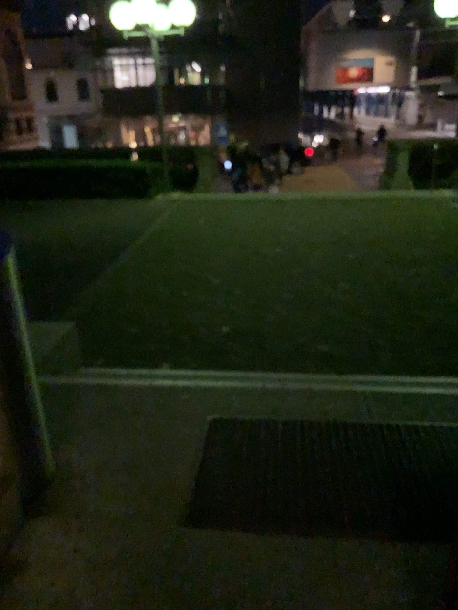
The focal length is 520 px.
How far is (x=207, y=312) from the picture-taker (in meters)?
4.93

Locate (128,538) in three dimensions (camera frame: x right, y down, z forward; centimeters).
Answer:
(-35, 86, 184)

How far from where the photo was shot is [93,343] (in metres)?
4.33

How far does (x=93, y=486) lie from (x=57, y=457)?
11.2 inches

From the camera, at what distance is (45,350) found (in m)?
3.39

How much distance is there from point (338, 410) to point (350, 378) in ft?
1.23

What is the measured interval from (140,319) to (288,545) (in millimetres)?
3242

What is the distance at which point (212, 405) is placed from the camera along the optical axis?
2691 millimetres

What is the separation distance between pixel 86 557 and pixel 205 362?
89.3 inches

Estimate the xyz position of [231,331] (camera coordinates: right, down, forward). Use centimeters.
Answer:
(3, 29, 453)

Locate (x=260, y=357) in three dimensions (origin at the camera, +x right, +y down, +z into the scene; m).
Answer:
(0.25, 0.47, 4.07)

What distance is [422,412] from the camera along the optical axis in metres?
2.53

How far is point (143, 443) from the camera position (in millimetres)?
2398

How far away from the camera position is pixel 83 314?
491cm

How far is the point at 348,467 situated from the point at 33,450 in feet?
4.21

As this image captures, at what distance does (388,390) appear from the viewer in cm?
273

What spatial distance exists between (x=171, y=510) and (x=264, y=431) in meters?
0.62

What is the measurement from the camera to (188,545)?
5.90 ft
